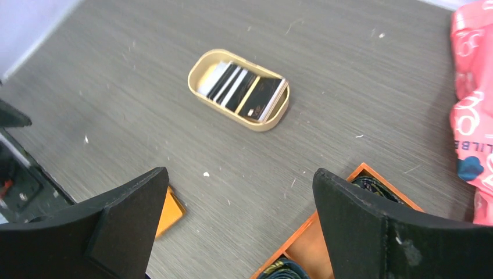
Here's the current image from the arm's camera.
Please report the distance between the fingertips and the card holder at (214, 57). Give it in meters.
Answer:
approximately 0.390 m
